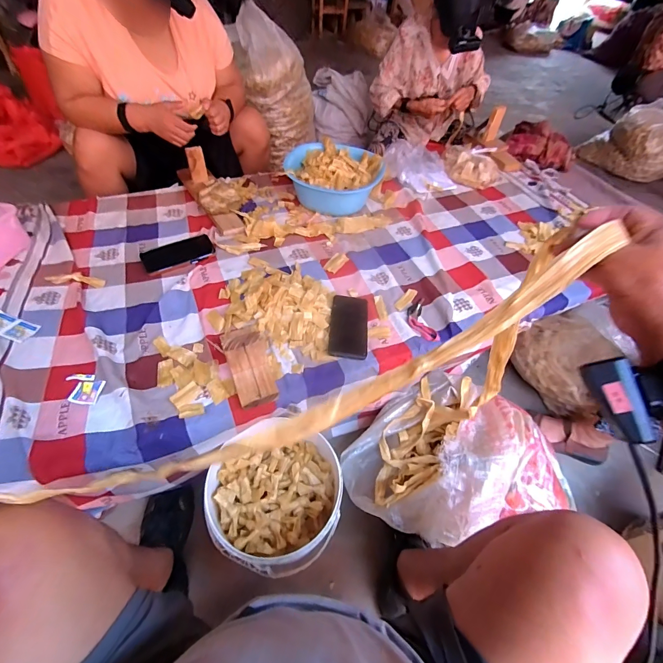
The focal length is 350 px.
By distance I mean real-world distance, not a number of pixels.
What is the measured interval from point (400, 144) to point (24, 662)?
1302mm

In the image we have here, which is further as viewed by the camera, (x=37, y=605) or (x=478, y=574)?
(x=478, y=574)

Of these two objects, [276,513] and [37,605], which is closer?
[37,605]

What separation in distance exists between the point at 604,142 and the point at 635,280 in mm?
2145

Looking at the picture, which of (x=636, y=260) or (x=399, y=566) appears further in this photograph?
(x=399, y=566)

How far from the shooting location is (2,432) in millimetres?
546

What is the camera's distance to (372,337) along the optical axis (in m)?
0.711

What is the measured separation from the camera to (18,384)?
0.601m

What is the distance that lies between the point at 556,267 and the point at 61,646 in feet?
1.957

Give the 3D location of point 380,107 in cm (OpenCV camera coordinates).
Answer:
(18.7, -85.9, 133.4)

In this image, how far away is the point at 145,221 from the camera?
0.908 metres

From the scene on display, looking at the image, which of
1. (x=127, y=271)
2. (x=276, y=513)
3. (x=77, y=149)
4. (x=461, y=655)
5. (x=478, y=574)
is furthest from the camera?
(x=77, y=149)

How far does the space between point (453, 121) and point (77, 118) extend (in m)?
1.299

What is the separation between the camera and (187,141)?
97.6cm

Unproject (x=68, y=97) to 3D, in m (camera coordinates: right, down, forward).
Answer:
(-0.701, -0.625, 0.930)

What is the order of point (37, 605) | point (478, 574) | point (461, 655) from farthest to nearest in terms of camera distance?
point (478, 574), point (461, 655), point (37, 605)

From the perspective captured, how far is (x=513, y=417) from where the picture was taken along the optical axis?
729 mm

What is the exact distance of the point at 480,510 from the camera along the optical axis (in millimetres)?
660

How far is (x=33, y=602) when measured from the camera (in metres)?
0.341

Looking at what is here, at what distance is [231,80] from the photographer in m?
1.092

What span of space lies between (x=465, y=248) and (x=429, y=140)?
2.562 feet

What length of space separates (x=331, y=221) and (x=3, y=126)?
1.818 meters

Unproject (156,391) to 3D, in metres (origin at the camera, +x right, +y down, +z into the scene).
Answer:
(-0.308, 0.106, 0.612)
